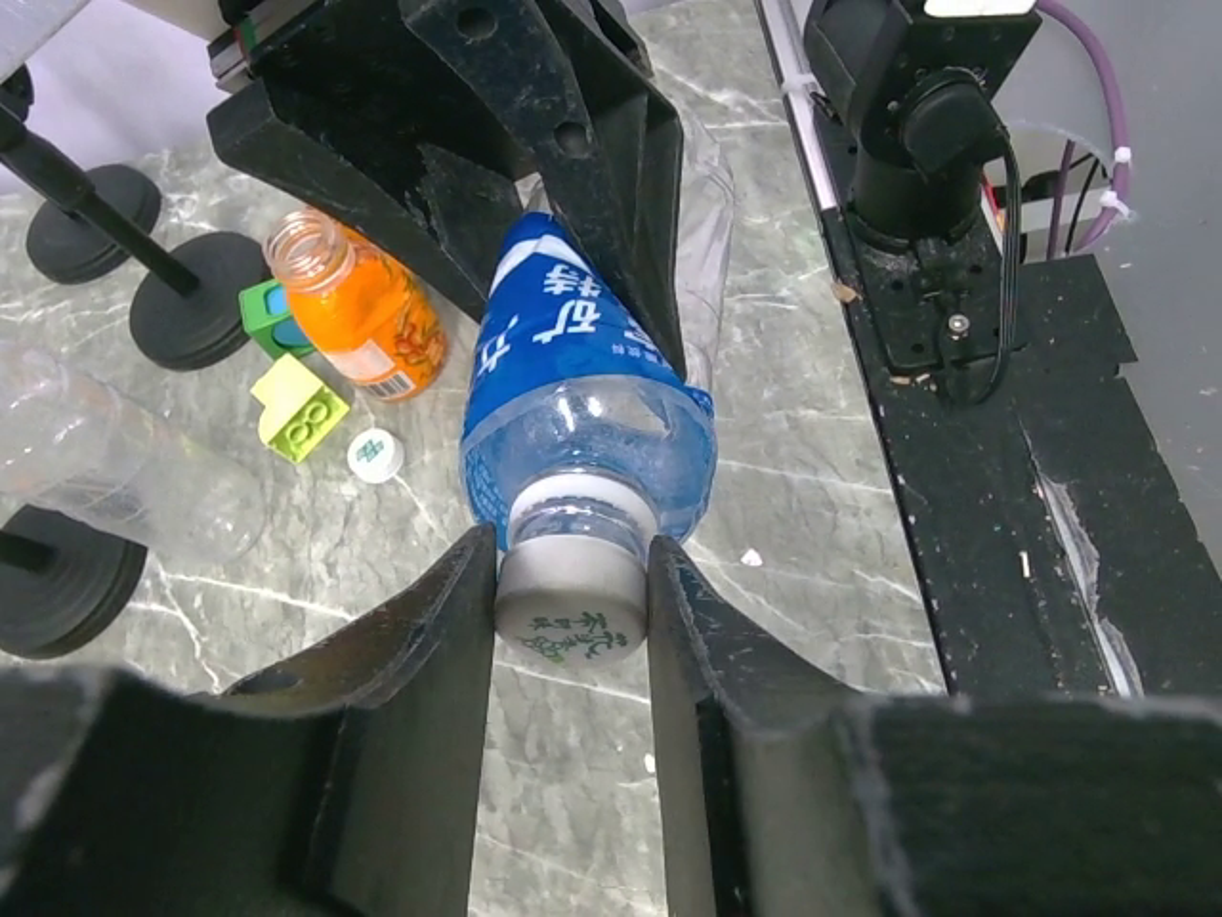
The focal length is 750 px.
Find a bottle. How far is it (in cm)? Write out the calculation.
Location: (363, 310)
Edge pixels: (276, 225), (432, 380)
Size in pixels = sqrt((432 - 276)^2 + (380 - 225)^2) = 220 px
Real size ≈ 11.8 cm
Depth = focal length * real size / size in pixels = 750 * 11.8 / 220 = 40.2 cm
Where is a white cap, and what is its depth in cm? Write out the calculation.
Location: (375, 453)
Edge pixels: (357, 475), (394, 437)
Size in pixels = sqrt((394 - 357)^2 + (475 - 437)^2) = 53 px
Real size ≈ 3.0 cm
Depth = focal length * real size / size in pixels = 750 * 3.0 / 53 = 42.5 cm
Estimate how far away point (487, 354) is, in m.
0.17
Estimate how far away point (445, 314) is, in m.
0.47
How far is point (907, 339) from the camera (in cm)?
38.2
